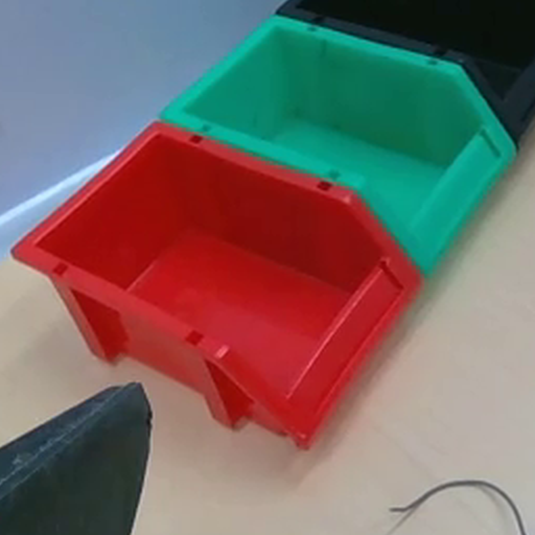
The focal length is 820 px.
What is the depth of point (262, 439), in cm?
43.1
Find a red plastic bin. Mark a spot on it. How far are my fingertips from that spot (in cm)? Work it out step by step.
Where the fingertips would meet: at (343, 399), depth: about 14.9 cm
Red plastic bin: at (205, 262), depth: about 50.8 cm
Ahead = object depth - fingertip depth = 50.8 - 14.9 = 35.9 cm
Right of the fingertips: about -10.0 cm
Down from the fingertips: about -4.6 cm
Total distance = sqrt(ahead^2 + right^2 + down^2) = sqrt(35.9^2 + (-10.0)^2 + (-4.6)^2) = 37.5 cm
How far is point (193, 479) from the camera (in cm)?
42.0
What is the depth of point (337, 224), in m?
0.442
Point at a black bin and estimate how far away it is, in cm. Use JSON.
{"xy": [483, 15], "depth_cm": 58.8}
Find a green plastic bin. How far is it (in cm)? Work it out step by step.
Location: (391, 122)
Edges: (237, 48), (484, 193)
Apparent size = sqrt((484 - 237)^2 + (193 - 48)^2) = 286 px
Actual size: about 18.2 cm
Depth = focal length * actual size / apparent size = 820 * 18.2 / 286 = 52.2 cm
